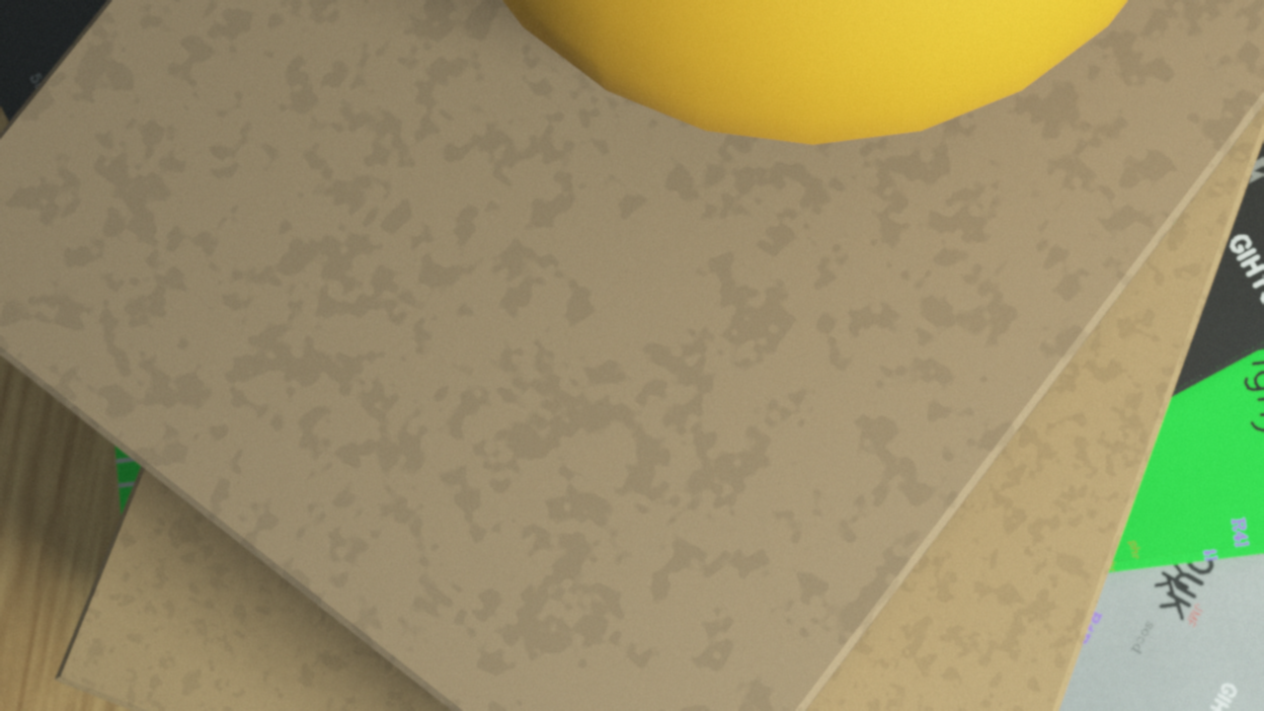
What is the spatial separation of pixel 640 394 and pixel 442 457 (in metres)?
0.023

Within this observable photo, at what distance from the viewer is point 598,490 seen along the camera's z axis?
29.2cm

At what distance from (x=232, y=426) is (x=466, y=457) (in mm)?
27

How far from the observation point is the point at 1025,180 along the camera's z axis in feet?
0.965

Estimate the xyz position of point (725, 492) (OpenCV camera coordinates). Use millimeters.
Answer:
(10, 15, 291)

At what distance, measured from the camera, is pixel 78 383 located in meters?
0.297

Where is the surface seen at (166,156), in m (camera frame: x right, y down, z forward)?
(-0.053, -0.023, 0.300)

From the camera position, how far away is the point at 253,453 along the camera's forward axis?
294 mm

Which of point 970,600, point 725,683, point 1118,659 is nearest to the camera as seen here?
point 725,683

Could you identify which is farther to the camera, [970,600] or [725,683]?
[970,600]

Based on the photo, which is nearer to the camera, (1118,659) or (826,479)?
(826,479)

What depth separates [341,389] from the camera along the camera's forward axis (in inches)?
11.61

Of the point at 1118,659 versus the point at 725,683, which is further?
the point at 1118,659

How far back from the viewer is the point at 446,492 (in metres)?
0.293

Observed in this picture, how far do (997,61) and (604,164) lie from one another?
0.201 feet

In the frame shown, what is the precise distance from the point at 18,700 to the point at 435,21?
0.586 ft

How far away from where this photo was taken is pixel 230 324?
297 mm

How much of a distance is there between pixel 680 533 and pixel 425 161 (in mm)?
51

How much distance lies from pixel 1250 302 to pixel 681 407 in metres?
0.102

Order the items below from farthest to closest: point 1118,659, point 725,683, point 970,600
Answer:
point 1118,659 → point 970,600 → point 725,683

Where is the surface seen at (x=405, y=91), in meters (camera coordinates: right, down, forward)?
(-0.026, -0.030, 0.300)

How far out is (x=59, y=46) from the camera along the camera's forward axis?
0.372 metres

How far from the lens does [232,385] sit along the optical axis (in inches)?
11.64
